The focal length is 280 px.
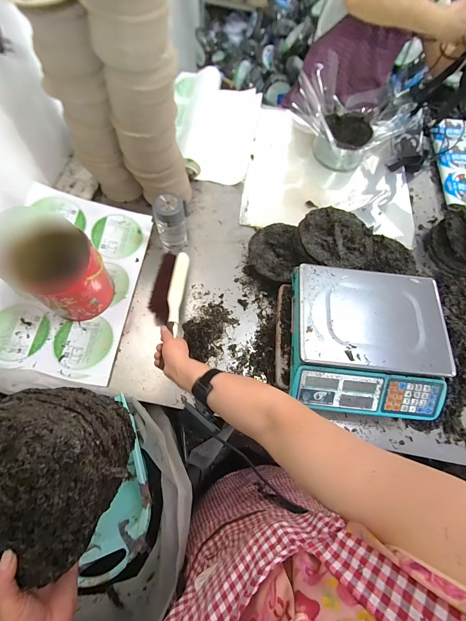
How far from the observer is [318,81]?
0.928 m

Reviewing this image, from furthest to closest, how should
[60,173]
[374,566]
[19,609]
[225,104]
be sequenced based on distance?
[225,104], [60,173], [19,609], [374,566]

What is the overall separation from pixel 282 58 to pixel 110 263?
1804 millimetres

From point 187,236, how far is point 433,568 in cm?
82.1

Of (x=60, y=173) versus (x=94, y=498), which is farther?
(x=60, y=173)

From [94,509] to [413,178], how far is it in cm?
133.7

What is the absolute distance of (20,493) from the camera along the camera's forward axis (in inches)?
12.01

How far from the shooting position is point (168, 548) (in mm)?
488

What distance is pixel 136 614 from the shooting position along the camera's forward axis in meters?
0.488

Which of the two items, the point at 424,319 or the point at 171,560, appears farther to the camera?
the point at 424,319

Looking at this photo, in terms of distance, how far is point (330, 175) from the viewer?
1.028 metres

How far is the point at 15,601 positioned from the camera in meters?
0.299

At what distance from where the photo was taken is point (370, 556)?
18.6 centimetres

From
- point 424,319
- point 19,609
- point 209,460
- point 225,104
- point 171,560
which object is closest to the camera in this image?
point 19,609

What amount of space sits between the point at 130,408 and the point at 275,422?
41.3cm

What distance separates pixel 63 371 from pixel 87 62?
658mm

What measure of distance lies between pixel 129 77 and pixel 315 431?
27.26 inches

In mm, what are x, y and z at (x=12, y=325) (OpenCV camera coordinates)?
(-543, 36, 682)

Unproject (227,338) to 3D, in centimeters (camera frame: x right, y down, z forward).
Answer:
(-1.4, 7.3, 72.8)

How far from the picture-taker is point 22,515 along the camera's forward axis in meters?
0.306

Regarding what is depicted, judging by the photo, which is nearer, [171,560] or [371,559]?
[371,559]

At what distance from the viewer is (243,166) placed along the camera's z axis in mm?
955

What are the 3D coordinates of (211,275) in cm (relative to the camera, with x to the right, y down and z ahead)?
(-6.3, -10.2, 79.8)
